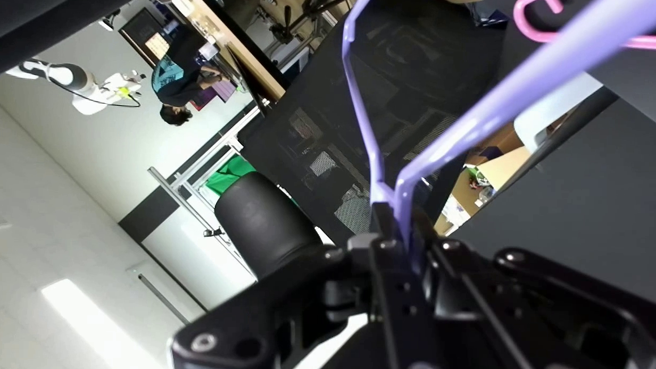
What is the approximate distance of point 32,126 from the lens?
419.1 centimetres

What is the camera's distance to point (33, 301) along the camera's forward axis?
2.503 meters

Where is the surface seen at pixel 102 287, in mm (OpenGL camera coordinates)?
(-1856, -848, -3209)

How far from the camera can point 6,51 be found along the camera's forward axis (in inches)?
14.64

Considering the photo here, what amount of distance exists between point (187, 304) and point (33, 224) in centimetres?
166.2

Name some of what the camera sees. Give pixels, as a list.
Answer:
- purple hanger (480, 122)

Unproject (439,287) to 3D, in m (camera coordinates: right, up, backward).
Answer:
(0.035, -0.033, -0.124)

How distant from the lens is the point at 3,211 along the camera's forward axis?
9.604 feet

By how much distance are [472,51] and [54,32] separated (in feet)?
2.172

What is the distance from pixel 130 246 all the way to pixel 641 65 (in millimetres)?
4572

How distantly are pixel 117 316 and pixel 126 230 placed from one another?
143.6 cm

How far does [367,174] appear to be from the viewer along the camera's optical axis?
30.82 inches

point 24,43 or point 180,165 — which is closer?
point 24,43

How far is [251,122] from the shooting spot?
2630mm

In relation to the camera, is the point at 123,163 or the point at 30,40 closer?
the point at 30,40

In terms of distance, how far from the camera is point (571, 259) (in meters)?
0.538

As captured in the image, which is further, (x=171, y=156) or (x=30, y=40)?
(x=171, y=156)

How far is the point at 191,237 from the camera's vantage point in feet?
14.074
